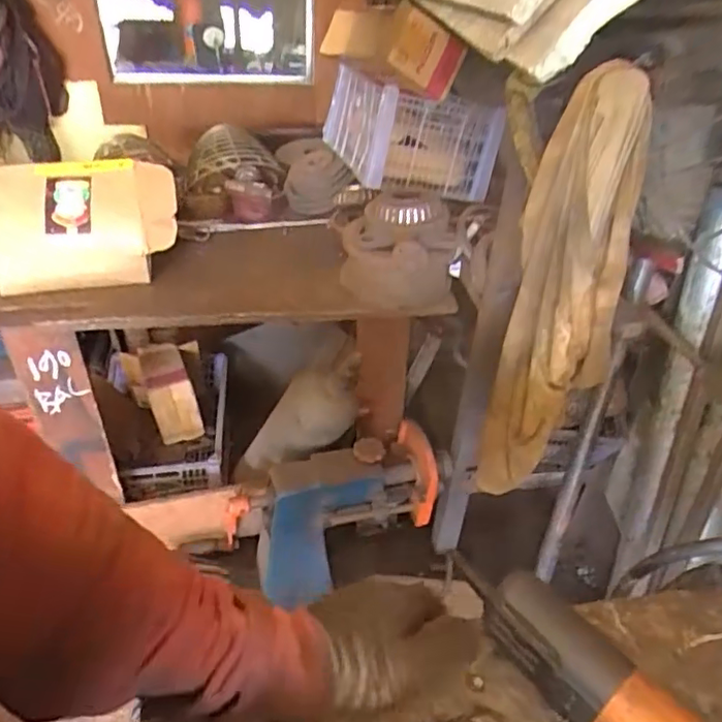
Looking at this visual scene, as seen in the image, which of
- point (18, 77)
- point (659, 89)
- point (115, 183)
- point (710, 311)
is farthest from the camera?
point (18, 77)

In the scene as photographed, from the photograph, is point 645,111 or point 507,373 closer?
point 645,111

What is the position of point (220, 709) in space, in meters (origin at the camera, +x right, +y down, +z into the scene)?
(-0.092, 0.227, 0.389)

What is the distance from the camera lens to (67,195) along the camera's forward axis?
1.017 m

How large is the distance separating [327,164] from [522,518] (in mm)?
983

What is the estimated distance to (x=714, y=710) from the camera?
461mm

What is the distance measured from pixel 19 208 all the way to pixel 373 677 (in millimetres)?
964

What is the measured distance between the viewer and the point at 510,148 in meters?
1.010

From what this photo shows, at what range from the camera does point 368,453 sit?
120.8cm

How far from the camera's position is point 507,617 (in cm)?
46.2

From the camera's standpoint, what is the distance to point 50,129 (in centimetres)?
160.7

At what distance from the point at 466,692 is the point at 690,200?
37.33 inches

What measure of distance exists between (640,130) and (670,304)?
1.499ft

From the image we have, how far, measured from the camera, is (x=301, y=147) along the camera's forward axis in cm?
152.5

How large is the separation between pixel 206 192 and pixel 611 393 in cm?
98.5

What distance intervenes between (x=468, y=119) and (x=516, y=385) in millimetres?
550

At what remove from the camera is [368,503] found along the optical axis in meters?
1.246

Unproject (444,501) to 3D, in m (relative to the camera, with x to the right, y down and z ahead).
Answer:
(0.188, 0.316, 1.338)

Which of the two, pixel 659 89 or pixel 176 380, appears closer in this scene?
pixel 659 89

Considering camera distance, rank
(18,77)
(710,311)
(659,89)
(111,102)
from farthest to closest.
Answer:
(111,102) → (18,77) → (710,311) → (659,89)

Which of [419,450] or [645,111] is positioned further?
[419,450]

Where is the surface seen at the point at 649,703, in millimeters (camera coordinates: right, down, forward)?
(196, 233, 405)

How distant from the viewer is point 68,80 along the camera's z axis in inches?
59.51
